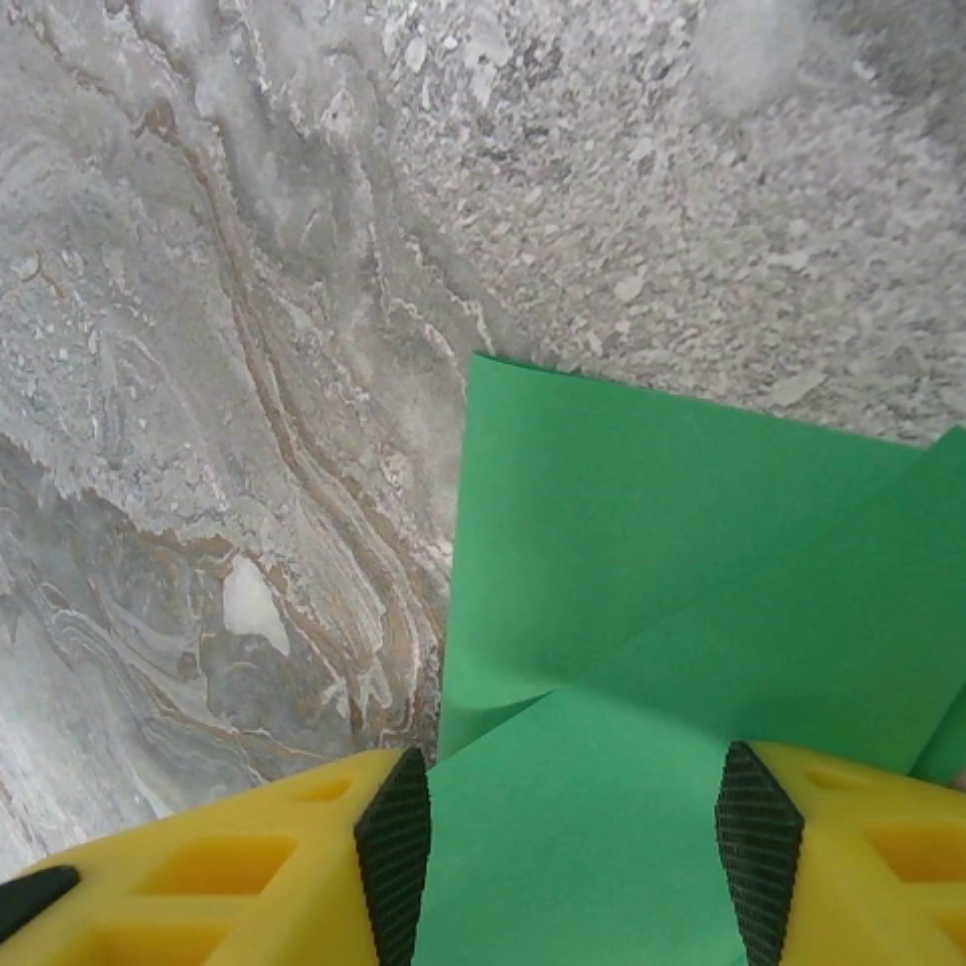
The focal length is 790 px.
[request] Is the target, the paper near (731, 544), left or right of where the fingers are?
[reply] right
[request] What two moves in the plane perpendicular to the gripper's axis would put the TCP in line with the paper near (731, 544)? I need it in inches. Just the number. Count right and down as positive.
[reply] (0.7, -1.1)
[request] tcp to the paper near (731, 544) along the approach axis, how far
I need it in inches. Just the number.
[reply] 0.3
